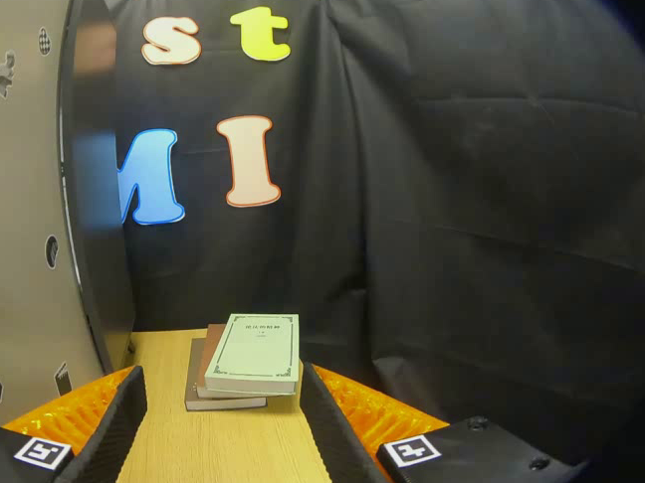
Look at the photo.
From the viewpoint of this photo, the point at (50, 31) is 20.0 cm away.
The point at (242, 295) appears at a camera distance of 89.1 cm.
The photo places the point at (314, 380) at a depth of 13.0 cm.
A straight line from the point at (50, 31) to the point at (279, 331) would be 71.6 cm long.
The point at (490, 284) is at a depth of 65.6 cm.
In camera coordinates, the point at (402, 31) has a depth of 70.8 cm.
